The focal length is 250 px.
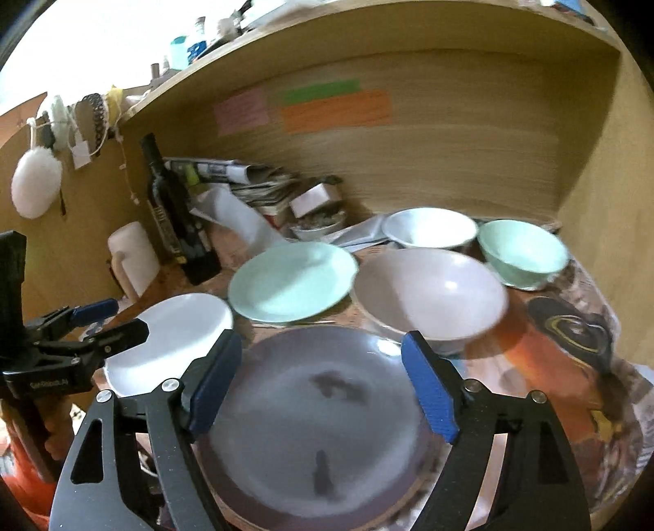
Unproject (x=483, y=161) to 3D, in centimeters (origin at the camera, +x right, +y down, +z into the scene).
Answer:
(27.2, -18.2, 32.6)

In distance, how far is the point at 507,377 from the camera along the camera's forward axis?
169mm

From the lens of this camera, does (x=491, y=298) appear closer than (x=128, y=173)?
Yes

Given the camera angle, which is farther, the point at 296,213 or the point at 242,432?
the point at 296,213

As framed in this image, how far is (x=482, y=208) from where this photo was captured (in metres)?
0.37

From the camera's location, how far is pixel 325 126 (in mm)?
406

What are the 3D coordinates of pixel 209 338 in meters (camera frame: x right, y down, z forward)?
(-0.136, 0.082, 0.288)

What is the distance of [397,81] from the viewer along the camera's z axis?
310mm

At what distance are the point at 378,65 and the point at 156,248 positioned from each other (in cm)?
54.0

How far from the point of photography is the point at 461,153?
0.34 meters

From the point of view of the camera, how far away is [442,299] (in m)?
0.27

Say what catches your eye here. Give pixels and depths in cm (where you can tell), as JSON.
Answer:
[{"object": "white bowl", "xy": [429, 226], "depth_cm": 39.1}, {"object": "printed paper", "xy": [573, 367]}, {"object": "grey plate", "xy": [319, 425], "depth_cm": 18.2}, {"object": "mint bowl", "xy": [521, 248], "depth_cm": 29.9}, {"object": "pale grey bowl", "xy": [429, 294], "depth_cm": 27.7}]

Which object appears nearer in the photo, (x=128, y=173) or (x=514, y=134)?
(x=514, y=134)

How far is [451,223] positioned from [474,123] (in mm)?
175

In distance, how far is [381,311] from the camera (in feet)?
0.87

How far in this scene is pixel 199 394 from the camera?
6.6 centimetres

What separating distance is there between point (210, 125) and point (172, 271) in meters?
0.34

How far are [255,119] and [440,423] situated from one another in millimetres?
550
